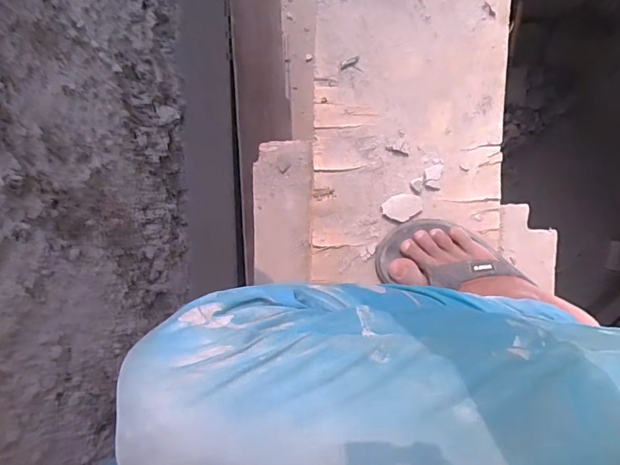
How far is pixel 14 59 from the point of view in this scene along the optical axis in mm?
322

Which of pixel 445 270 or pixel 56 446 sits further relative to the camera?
pixel 445 270

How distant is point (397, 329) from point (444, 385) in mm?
40

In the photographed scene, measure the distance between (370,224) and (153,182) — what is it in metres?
0.291

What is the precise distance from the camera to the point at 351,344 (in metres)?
0.261

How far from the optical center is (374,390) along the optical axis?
0.247 metres

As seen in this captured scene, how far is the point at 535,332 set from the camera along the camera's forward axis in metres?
0.314

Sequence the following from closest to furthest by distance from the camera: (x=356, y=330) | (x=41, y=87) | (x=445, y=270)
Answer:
(x=356, y=330)
(x=41, y=87)
(x=445, y=270)

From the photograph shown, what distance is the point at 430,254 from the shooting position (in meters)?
0.571

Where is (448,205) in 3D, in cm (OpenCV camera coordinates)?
(17.8, -3.5, 59.5)

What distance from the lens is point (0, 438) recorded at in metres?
0.279

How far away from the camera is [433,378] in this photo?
0.838 feet

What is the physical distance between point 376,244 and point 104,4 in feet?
1.331

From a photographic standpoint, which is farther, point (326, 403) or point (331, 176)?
point (331, 176)

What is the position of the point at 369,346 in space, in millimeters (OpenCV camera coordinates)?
(34, 64, 261)

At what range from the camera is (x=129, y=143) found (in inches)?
21.15

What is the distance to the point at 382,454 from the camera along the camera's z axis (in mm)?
238

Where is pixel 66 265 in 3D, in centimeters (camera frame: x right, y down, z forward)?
(-19.9, 2.7, 37.9)

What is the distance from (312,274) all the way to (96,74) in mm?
329

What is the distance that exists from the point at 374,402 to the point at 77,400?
0.944 ft

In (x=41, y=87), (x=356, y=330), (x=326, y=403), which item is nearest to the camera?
(x=326, y=403)

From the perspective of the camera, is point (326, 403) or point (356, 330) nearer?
point (326, 403)

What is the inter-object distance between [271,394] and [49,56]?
0.320 meters
